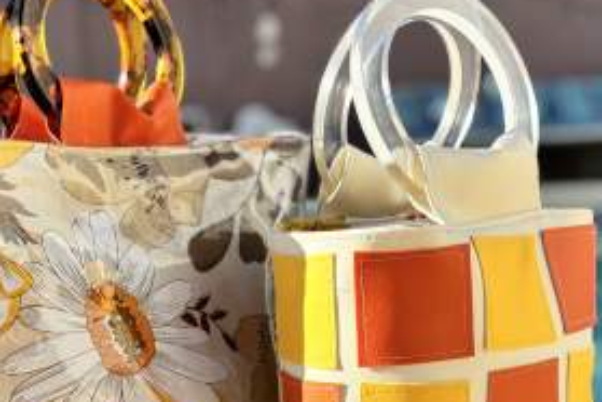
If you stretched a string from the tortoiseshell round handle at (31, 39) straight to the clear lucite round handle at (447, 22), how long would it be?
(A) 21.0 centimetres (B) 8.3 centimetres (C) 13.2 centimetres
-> A
